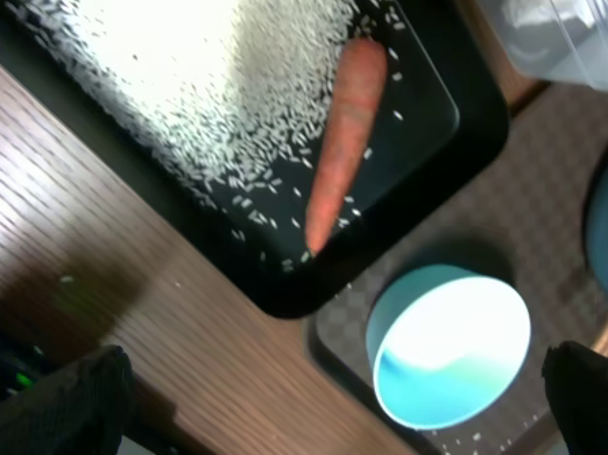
The gap from the gripper tips to the carrot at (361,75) is around 179 millimetres.
The gap from the gripper tips to the black tray at (434,147) is around 226 millimetres.
